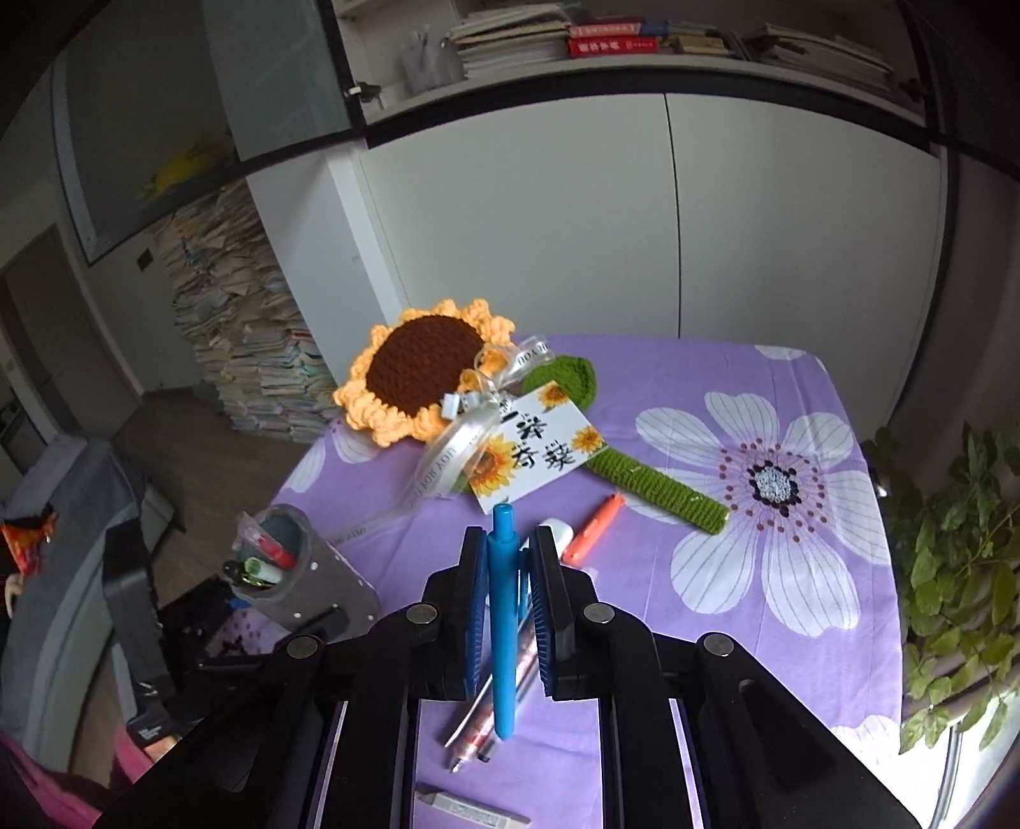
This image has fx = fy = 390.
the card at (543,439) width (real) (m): 0.102
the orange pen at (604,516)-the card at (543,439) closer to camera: orange pen
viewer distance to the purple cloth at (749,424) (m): 0.316
